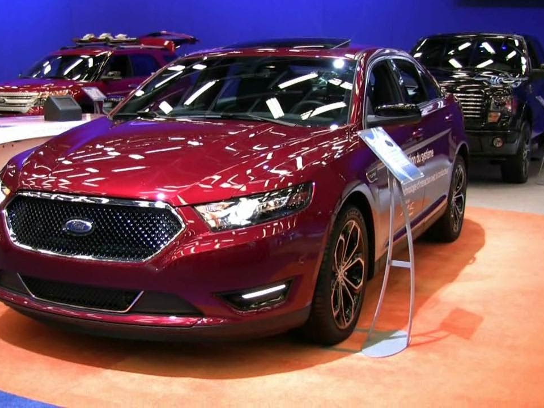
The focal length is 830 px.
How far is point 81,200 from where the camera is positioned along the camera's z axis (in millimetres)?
3624

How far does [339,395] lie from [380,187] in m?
1.30

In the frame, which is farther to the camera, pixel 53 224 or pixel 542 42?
pixel 542 42

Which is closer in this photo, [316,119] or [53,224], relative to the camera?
[53,224]

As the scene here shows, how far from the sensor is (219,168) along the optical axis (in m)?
3.75

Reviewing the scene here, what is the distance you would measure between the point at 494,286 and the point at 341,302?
1615mm

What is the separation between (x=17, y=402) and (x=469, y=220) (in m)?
4.85

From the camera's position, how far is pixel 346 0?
1339cm

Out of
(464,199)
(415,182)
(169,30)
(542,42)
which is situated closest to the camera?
(415,182)

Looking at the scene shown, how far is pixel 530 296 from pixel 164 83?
2.58 metres

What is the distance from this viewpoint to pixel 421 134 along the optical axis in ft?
17.4

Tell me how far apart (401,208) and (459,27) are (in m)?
8.78

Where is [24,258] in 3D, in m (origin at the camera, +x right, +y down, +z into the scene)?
(-1.12, 0.25, 3.73)

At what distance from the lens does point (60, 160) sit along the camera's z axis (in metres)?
4.00

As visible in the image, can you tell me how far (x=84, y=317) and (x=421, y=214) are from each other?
8.15ft

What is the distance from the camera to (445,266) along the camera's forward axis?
5809 mm

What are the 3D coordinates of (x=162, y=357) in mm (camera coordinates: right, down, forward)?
(-520, 728, 3947)

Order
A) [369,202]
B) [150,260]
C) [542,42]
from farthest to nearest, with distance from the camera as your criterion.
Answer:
[542,42], [369,202], [150,260]

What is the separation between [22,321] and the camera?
4.41 m

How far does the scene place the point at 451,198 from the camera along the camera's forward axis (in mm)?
6217

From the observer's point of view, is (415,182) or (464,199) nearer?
(415,182)

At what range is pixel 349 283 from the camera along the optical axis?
417 centimetres

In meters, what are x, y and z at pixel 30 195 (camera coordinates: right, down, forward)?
(-1.10, -0.04, 3.78)
